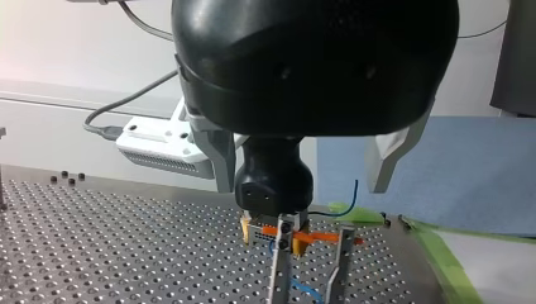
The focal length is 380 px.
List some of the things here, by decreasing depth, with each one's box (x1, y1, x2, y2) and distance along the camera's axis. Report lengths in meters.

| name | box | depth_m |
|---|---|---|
| green tape | [405, 218, 536, 244] | 0.613 |
| green tape | [329, 203, 384, 224] | 0.603 |
| green tape | [412, 229, 483, 304] | 0.442 |
| small black screw | [281, 223, 292, 234] | 0.154 |

